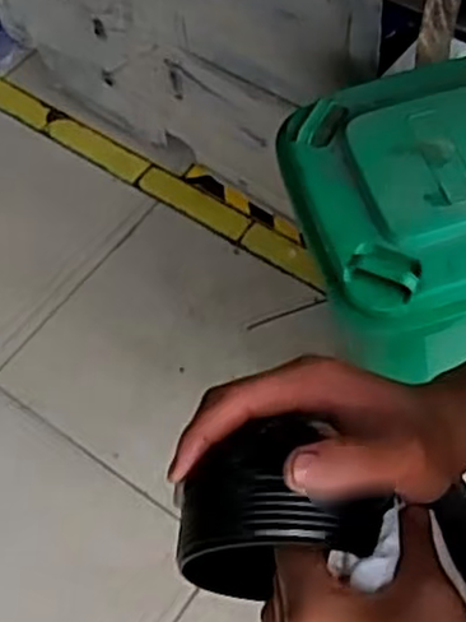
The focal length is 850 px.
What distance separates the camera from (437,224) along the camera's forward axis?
1076 millimetres

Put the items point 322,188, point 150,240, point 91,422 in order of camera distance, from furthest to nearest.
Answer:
point 150,240 → point 91,422 → point 322,188

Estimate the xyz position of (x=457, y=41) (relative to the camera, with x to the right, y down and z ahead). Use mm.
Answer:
(341, -410, 1228)

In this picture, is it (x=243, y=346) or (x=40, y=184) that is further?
(x=40, y=184)

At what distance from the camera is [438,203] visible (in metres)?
1.08

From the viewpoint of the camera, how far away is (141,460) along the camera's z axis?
166.4 cm

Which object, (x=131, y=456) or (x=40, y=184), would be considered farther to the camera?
(x=40, y=184)

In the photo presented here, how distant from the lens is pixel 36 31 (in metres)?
1.95

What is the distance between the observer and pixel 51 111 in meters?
2.15

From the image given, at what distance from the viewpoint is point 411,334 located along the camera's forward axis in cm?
108.1

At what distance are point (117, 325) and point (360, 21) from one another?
2.860ft

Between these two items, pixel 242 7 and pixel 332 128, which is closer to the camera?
pixel 332 128

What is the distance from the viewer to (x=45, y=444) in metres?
1.70

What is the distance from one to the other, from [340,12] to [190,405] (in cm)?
82.8

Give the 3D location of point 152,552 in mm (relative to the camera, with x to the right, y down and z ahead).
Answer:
(-135, 416, 1555)

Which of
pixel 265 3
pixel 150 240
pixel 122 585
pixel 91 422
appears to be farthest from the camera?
pixel 150 240

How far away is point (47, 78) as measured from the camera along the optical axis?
2.11 m

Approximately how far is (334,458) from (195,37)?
1339mm

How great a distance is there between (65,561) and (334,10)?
1.04m

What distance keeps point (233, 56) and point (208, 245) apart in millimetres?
479

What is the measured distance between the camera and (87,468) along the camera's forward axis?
5.481ft

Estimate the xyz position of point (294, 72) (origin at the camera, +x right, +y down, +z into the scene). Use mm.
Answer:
(107, -419, 1449)

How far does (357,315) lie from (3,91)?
1.46 m
